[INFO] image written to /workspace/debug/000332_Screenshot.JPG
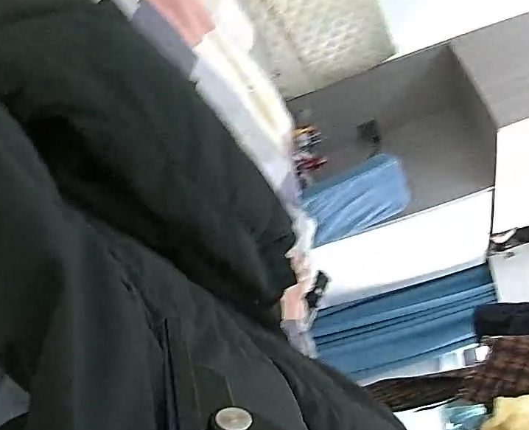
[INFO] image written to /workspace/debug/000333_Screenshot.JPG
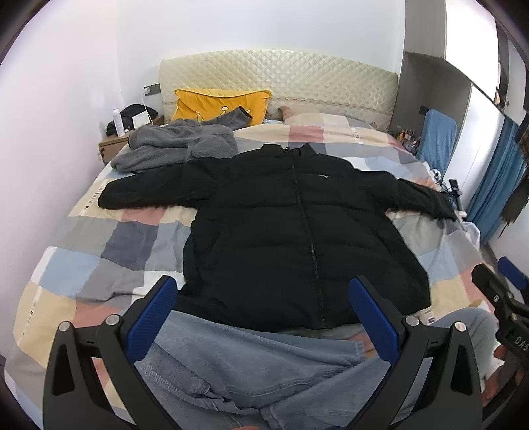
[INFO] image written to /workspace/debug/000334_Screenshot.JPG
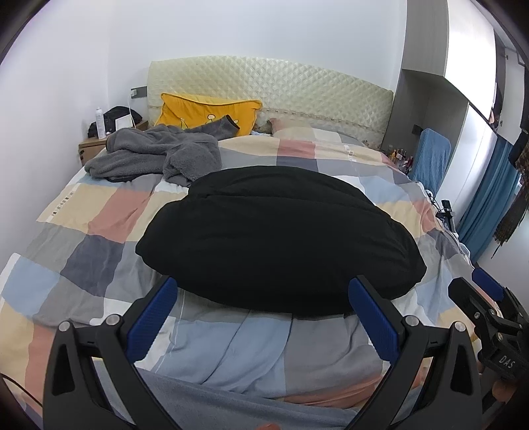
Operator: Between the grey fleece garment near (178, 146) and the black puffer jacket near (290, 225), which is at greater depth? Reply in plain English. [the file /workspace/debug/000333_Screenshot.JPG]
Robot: I'd go with the grey fleece garment.
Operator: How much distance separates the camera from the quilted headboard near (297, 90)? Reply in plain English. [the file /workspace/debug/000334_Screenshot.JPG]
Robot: Depth: 1.1 meters.
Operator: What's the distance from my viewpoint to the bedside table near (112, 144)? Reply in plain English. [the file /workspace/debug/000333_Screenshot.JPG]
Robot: Its depth is about 1.1 meters.
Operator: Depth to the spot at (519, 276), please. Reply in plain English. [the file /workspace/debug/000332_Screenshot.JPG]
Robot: The depth is 2.1 meters.
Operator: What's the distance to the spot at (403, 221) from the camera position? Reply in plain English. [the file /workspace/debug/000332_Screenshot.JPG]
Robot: That's 1.8 meters.
